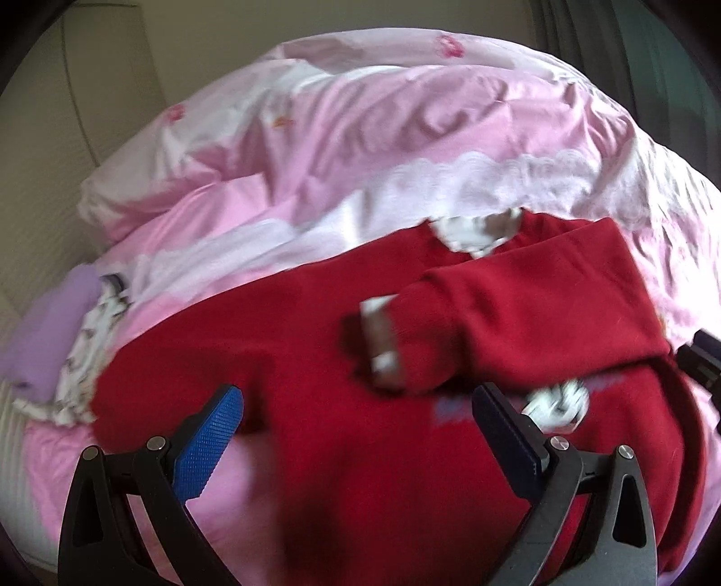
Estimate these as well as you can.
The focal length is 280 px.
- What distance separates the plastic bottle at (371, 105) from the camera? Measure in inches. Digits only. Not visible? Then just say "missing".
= missing
